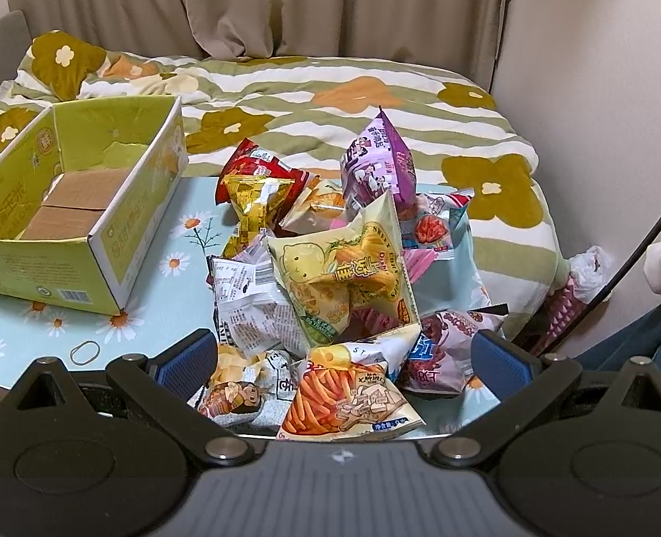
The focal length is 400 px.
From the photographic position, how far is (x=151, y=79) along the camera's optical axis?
3.675 feet

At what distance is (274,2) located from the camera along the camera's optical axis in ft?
3.98

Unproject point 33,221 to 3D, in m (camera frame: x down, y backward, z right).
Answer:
(-0.064, -0.483, -0.458)

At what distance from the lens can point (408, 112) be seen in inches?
42.70

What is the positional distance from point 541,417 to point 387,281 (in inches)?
9.56

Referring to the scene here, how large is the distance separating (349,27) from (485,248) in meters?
1.16

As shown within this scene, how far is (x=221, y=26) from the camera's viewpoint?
1295 mm

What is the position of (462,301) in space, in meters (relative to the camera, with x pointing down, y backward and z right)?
(0.038, -0.416, 0.143)

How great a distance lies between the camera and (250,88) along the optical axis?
117.3 centimetres

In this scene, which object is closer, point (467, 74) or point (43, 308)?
point (43, 308)

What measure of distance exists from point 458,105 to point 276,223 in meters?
0.94

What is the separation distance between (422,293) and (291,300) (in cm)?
17.7

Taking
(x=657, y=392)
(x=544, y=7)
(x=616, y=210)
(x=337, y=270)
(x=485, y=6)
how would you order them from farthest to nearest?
(x=485, y=6)
(x=544, y=7)
(x=616, y=210)
(x=337, y=270)
(x=657, y=392)

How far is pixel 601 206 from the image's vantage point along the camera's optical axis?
2.763 ft

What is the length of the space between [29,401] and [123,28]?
1834mm

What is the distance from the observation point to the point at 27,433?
50mm

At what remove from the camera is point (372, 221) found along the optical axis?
31.6 centimetres

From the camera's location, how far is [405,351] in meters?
0.30

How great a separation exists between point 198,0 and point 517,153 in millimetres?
1221

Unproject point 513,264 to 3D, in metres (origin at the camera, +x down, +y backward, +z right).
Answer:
(-0.005, -0.750, 0.372)

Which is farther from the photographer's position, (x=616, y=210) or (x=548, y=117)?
(x=548, y=117)

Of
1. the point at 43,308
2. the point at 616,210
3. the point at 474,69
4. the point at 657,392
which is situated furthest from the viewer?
the point at 474,69
